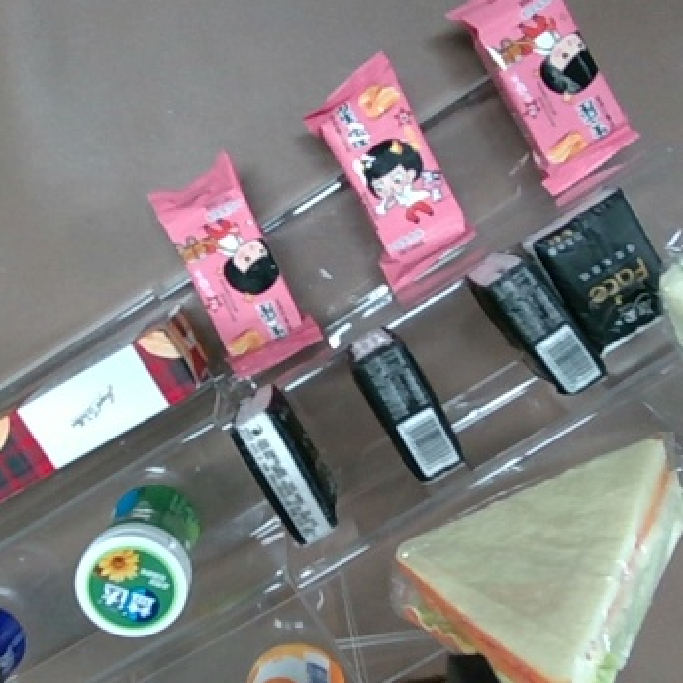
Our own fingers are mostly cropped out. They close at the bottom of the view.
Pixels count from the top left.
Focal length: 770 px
required lateral move for the sandwich seen at (537, 583): right
remaining stroke from fingertips to the sandwich seen at (537, 583): 16.2 cm
